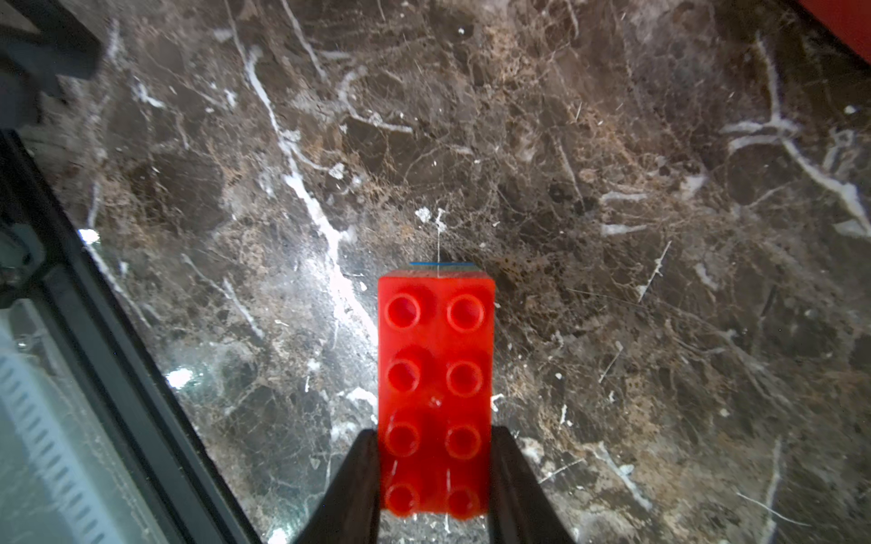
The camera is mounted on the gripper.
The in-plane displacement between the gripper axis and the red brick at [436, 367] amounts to 0 inches to the left and 1 inch up.
